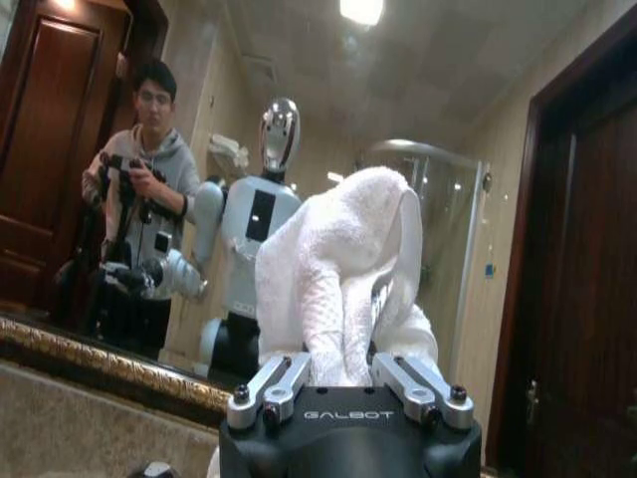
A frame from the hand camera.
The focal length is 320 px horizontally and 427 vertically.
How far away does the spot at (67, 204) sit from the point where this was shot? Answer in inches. Approximately 65.9 in.
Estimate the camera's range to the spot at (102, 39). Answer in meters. Approximately 1.780 m.
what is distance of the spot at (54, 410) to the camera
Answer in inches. Approximately 16.3 in.
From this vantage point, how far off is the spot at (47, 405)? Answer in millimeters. Approximately 414 mm.
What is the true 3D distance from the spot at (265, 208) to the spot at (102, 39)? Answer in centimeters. Approximately 147.9 cm.
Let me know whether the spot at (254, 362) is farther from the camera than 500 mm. Yes.
